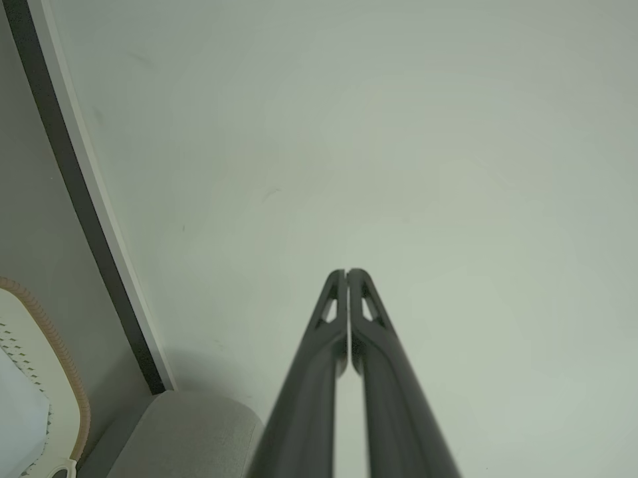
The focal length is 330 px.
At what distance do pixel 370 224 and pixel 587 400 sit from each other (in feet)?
2.441

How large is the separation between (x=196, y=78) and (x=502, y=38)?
17.79 inches

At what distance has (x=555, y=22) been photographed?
43.0 centimetres

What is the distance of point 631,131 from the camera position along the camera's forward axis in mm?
476

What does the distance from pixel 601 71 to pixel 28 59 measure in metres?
0.867

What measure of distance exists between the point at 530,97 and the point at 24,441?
863 mm

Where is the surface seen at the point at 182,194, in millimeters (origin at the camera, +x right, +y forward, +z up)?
(-242, 593, 79)

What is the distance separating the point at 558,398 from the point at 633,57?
751mm

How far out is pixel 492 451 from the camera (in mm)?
856

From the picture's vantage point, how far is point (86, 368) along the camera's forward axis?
2.072 feet

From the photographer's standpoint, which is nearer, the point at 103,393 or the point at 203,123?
the point at 203,123

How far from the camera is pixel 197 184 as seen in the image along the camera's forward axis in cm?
58.2

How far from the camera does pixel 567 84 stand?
0.461 metres

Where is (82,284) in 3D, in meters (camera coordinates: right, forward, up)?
(-0.450, 0.627, -0.087)

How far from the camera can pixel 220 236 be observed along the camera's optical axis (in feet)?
2.048

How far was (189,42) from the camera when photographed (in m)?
0.484

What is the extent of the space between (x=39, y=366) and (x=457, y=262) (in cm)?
66.7

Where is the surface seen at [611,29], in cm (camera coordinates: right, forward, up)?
(41.6, 42.4, 30.2)

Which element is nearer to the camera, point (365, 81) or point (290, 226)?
point (365, 81)

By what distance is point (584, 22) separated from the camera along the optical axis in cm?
42.5

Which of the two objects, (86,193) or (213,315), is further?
(213,315)
